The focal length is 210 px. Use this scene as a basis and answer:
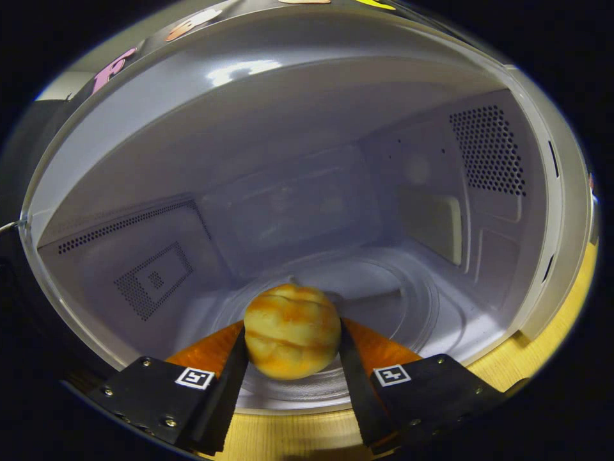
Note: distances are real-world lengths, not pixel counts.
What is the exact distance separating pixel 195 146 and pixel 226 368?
0.158 m

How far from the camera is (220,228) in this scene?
0.304 meters

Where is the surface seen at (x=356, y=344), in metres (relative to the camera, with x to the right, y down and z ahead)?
(0.029, 0.072, 0.098)

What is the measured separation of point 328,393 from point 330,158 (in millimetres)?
294

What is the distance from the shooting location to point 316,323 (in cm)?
10.9

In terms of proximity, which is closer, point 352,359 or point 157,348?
point 352,359

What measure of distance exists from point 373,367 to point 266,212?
0.262 meters

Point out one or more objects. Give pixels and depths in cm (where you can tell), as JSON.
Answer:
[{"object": "glass turntable", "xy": [391, 307]}, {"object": "bun", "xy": [291, 331], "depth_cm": 10.3}, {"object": "microwave", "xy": [288, 192], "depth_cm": 28.7}]

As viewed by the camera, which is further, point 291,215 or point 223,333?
point 291,215

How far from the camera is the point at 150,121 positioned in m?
0.063

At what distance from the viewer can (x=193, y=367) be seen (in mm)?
67

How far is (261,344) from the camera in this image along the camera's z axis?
0.100 metres

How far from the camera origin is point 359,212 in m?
0.299

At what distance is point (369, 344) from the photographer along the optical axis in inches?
3.80

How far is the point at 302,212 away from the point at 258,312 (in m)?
0.206

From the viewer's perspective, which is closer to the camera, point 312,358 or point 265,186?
point 312,358

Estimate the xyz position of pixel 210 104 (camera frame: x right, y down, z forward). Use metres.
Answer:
(-0.045, -0.071, 0.076)

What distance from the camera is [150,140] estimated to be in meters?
0.082
